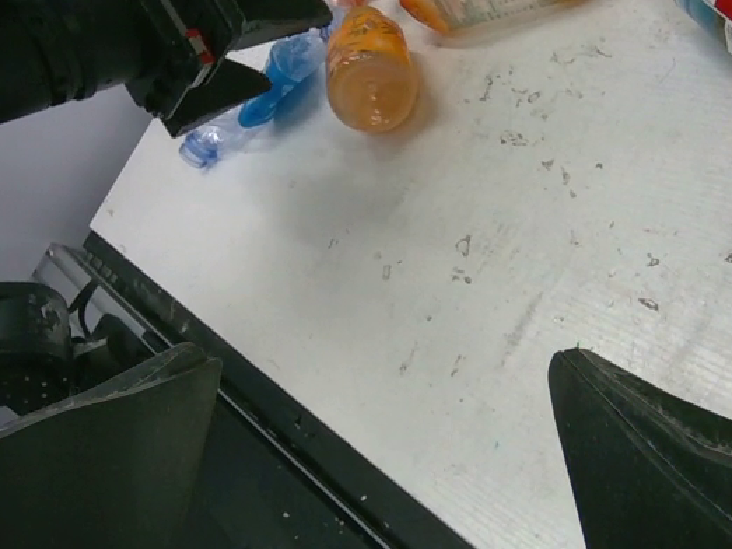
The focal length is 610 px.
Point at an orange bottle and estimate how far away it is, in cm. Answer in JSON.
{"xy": [370, 66], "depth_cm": 41.6}
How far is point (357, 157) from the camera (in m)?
0.48
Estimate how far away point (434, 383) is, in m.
0.37
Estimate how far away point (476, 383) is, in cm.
35.3
